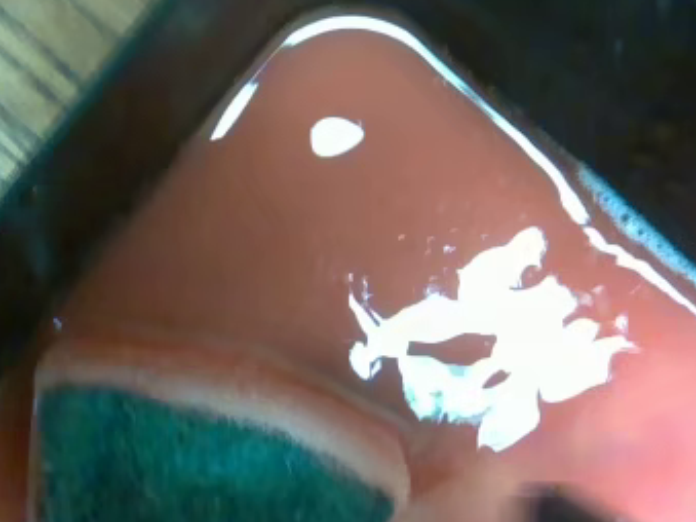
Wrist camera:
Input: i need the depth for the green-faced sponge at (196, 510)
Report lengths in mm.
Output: 92 mm.
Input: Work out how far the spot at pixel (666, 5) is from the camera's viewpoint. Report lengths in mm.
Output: 121 mm.
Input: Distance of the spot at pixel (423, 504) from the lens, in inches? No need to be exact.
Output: 4 in.
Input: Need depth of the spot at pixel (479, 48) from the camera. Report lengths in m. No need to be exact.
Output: 0.11 m.
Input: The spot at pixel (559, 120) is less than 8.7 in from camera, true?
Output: Yes.
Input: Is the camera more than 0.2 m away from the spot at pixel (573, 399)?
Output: No.
